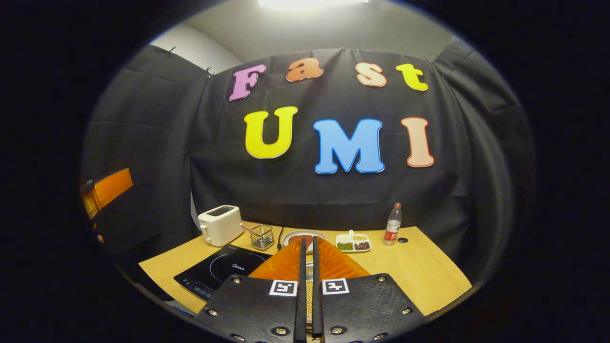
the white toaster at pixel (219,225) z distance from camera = 21.2 inches
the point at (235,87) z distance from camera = 32.1 inches
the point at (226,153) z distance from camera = 34.4 inches
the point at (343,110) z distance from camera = 27.7 inches
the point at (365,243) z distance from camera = 22.9 inches
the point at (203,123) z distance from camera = 35.5 inches
